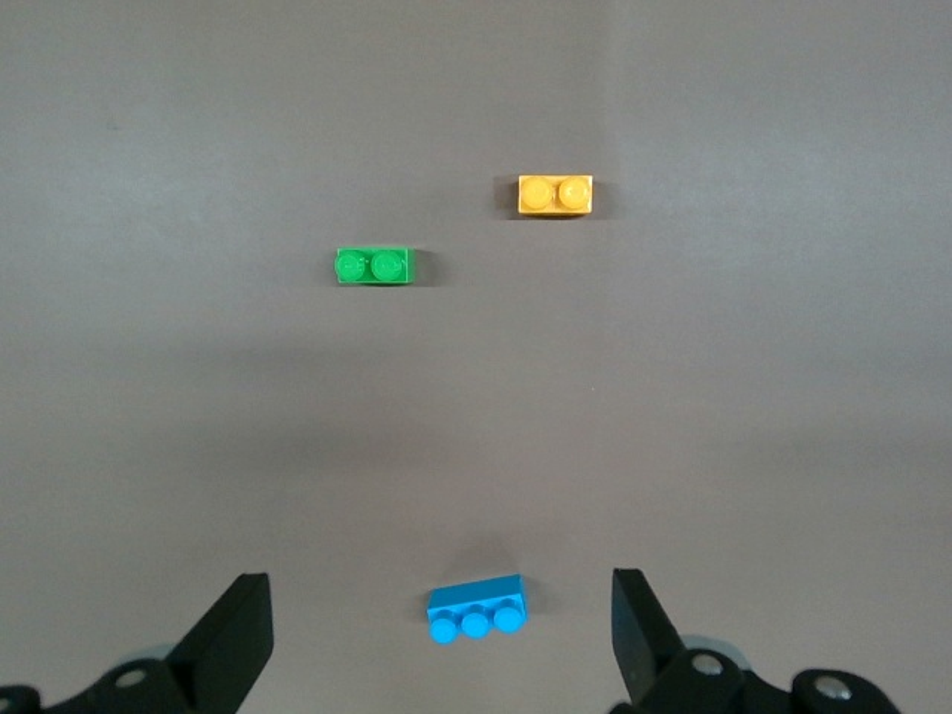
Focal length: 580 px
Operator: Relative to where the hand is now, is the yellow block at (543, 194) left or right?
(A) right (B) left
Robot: A
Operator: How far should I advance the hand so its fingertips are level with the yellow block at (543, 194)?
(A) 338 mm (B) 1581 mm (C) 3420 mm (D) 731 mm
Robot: A
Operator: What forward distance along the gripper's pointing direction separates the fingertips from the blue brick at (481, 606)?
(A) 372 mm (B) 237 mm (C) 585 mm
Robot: A
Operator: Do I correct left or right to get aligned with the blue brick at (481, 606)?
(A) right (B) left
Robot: A
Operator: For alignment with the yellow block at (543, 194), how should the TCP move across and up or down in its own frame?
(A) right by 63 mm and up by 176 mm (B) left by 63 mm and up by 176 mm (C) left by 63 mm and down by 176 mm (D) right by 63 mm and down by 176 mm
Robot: A
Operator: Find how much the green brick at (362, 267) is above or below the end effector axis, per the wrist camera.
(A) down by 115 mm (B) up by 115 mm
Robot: B
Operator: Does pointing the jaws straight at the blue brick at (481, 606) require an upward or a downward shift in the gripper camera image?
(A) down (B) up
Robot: A
